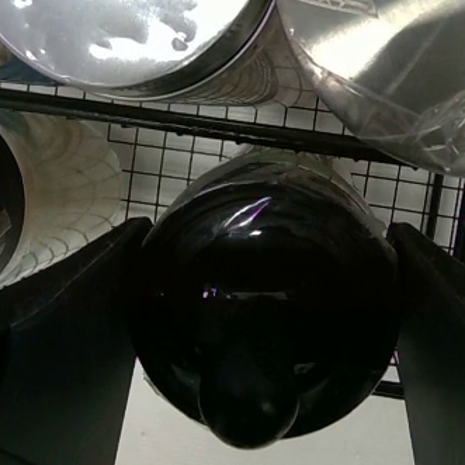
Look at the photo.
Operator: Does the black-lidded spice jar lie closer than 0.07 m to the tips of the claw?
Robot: Yes
